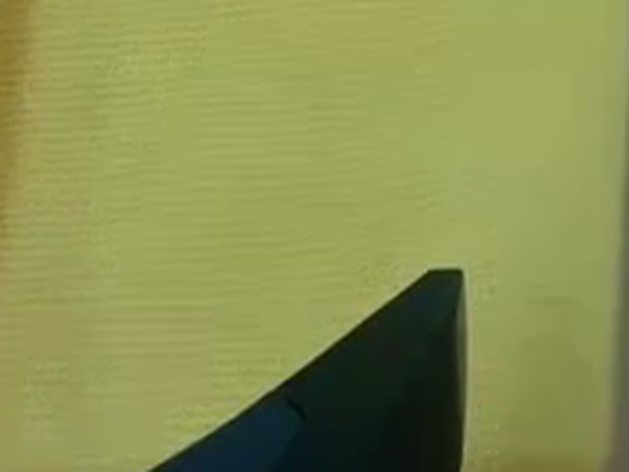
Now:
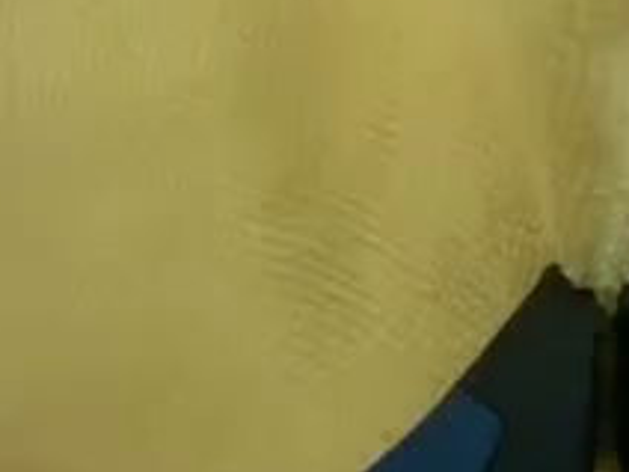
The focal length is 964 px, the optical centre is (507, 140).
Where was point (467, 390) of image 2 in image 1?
on the gripper
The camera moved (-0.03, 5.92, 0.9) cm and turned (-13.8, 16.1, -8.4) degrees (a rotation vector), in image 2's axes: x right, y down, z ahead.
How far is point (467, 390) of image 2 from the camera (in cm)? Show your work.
In image 1: it moves with the camera, so can't triangulate
Depth ≈ 7.4 cm
